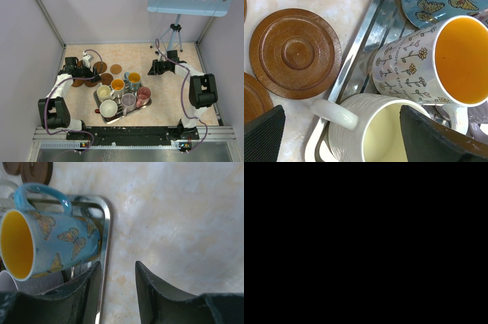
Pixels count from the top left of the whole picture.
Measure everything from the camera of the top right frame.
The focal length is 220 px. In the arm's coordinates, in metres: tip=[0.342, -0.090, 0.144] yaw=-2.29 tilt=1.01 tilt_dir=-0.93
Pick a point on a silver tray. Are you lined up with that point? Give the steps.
Silver tray: pixel (361, 58)
Where the gripper would land, going straight down: (321, 109)
Gap right in the image ≈ 0.070 m
Gap up in the image ≈ 0.068 m
Image right, in the arm's axes = (cos(yaw), sin(yaw)) = (cos(-2.29), sin(-2.29)) = (-0.659, -0.752)
Image up, in the arm's axes = (-sin(yaw), cos(yaw)) = (0.752, -0.659)
Move = gap right · image right + gap up · image up = 0.070 · (-0.659, -0.752) + 0.068 · (0.752, -0.659) = (0.005, -0.097) m
New position = tip + move = (0.342, -0.090) + (0.005, -0.097) = (0.347, -0.187) m
Distance to move = √(0.005² + (-0.097)²) = 0.097 m
Lined up (within 0.02 m)? 0.097 ≥ 0.02, so no
